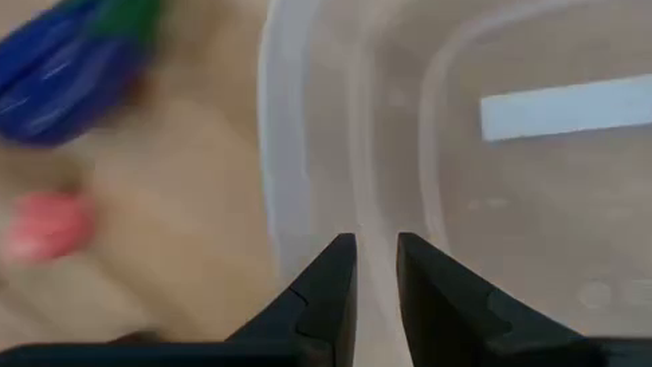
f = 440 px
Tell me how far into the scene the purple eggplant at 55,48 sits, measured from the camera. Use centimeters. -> 12.3 cm
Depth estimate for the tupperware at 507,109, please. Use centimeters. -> 12.3 cm
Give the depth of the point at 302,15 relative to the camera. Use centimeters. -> 13.1 cm
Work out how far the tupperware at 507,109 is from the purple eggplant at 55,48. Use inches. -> 5.1 in
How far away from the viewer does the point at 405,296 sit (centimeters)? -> 9.1 cm
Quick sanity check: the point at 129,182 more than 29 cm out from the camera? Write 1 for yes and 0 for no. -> 0
